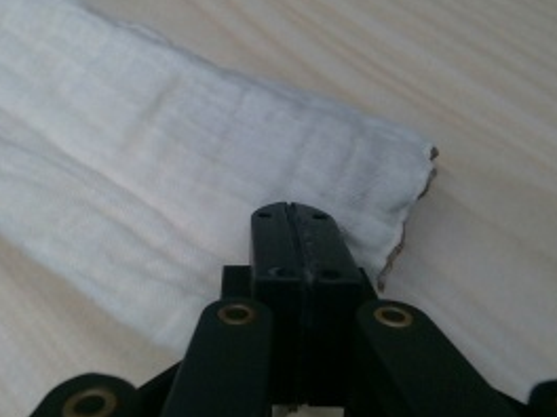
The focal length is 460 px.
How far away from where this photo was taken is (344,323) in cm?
7.6

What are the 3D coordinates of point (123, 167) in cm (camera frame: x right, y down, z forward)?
(-3.8, -1.0, 10.9)

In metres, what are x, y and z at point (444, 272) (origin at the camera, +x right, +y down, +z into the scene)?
(0.041, 0.016, 0.118)

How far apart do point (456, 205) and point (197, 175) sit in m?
0.069

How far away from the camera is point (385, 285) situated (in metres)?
0.104

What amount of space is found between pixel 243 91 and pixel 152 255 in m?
0.051

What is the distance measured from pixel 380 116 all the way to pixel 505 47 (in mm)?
48

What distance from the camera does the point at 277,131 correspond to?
0.112m

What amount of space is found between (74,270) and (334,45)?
10.2cm

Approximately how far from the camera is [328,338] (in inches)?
3.01

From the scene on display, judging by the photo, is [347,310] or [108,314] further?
[108,314]

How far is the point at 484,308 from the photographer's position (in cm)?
11.4

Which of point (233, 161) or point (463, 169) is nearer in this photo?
point (233, 161)

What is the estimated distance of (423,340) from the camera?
6.6 centimetres

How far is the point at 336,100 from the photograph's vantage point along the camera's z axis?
13.0 cm

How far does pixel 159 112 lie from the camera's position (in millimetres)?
118

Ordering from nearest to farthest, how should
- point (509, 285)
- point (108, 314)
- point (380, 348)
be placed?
point (380, 348)
point (108, 314)
point (509, 285)

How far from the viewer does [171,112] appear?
0.118m

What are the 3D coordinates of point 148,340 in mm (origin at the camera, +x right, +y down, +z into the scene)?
(-26, 27, 91)

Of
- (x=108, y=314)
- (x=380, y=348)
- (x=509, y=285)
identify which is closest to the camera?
(x=380, y=348)

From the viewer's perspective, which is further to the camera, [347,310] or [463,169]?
[463,169]

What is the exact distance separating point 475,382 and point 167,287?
60 mm

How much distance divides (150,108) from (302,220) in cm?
5.4
